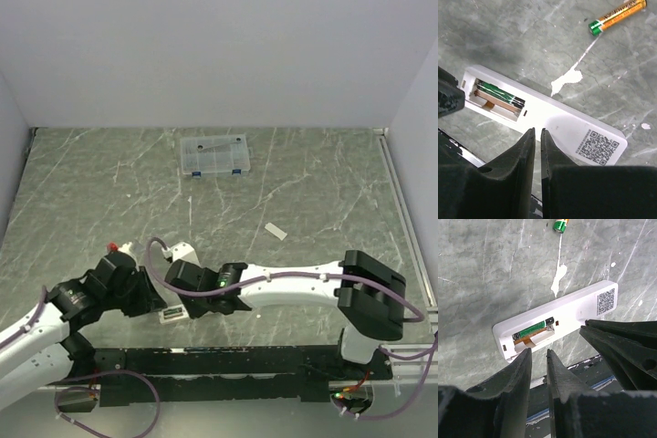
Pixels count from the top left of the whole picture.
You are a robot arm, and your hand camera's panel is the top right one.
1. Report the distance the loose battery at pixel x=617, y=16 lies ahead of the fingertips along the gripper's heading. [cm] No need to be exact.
6 cm
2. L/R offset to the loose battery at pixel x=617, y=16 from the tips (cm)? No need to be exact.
right: 6 cm
